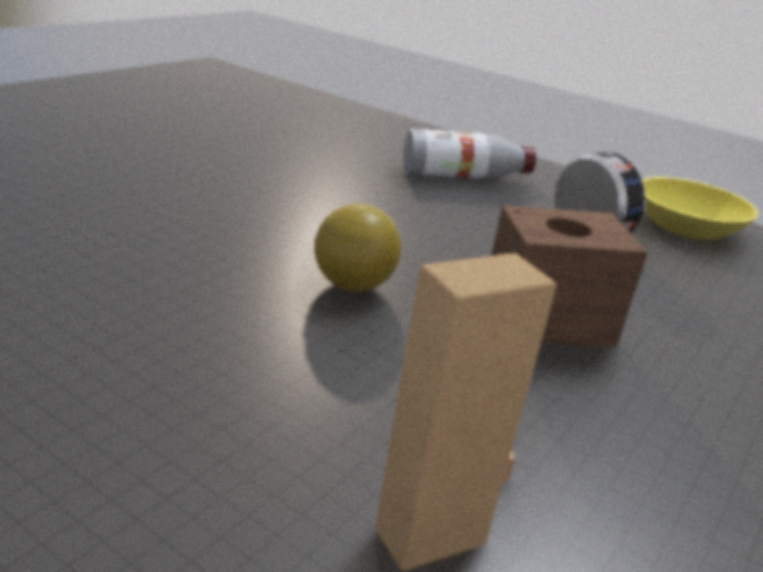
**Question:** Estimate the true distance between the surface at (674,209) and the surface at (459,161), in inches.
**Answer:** 8.7

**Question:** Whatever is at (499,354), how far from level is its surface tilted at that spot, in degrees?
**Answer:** 90

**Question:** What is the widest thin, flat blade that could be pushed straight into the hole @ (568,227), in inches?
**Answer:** 1.3

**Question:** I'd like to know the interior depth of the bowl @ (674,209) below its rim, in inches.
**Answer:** 1.1

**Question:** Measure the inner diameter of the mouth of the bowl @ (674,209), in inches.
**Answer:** 4.4

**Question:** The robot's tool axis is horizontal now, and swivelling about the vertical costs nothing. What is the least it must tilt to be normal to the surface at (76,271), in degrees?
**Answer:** 90

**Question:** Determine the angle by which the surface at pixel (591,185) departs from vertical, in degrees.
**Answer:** 0

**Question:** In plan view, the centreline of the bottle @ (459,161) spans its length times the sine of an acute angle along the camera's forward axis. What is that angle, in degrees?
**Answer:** 9

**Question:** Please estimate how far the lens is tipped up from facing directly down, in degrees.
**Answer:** 62

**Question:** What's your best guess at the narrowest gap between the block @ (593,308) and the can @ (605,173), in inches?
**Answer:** 3.8

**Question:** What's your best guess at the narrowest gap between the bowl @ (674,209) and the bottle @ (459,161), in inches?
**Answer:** 4.3

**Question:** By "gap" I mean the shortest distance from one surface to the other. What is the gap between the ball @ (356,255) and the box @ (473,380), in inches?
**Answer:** 7.9

